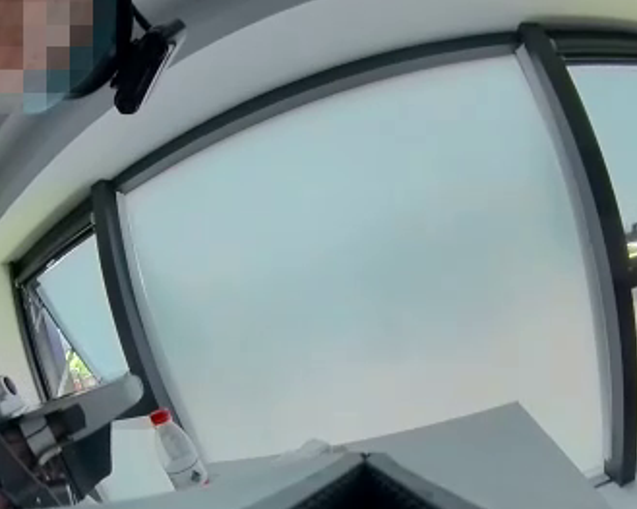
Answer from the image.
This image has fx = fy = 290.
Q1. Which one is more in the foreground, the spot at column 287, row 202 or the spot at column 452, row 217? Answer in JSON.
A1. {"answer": "spot at column 452, row 217"}

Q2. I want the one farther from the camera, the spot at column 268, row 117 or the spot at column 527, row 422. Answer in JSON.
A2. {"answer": "spot at column 268, row 117"}

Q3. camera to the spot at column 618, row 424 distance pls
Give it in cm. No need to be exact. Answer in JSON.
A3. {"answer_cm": 55}

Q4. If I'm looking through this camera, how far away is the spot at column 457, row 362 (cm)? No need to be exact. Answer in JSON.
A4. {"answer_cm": 81}

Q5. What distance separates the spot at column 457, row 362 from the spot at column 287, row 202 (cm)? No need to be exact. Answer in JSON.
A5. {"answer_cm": 76}

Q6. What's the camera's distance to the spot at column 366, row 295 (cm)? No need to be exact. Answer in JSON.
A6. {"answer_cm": 89}

